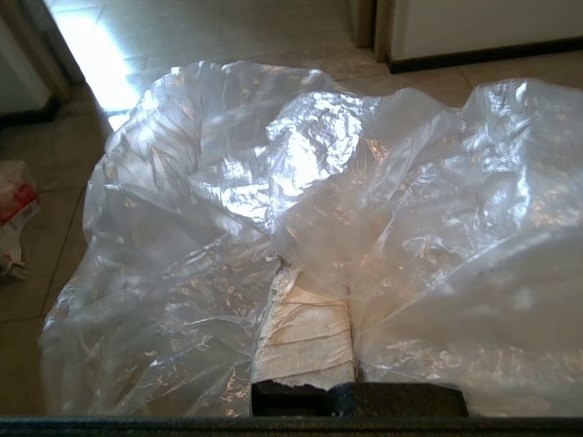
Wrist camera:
Prompt: What depth would a depth sensor at the camera report for the surface at (308,28)? (in metres) Tell me briefly.
Response: Around 1.70 m.

Prompt: What depth would a depth sensor at the camera report for the surface at (449,48)? (in metres) Tell me briefly.
Response: Around 1.33 m.

Prompt: What depth would a depth sensor at the camera report for the surface at (396,27)? (in metres) Tell me briefly.
Response: Around 1.26 m.

Prompt: What depth would a depth sensor at the camera report for the surface at (440,23)? (in metres) Tell me briefly.
Response: Around 1.26 m.

Prompt: What depth would a depth sensor at the camera report for the surface at (104,48)? (in metres) Tell me briefly.
Response: Around 1.73 m.

Prompt: What depth would a depth sensor at the camera report for the surface at (413,78)? (in metres) Tell me briefly.
Response: Around 1.36 m.

Prompt: Range to the surface at (362,38)? (in metres) Tell me briefly.
Response: Approximately 1.49 m.

Prompt: Find the distance between the surface at (449,48) and the surface at (308,28). (in metres) Tell me briefly.
Response: approx 0.65 m

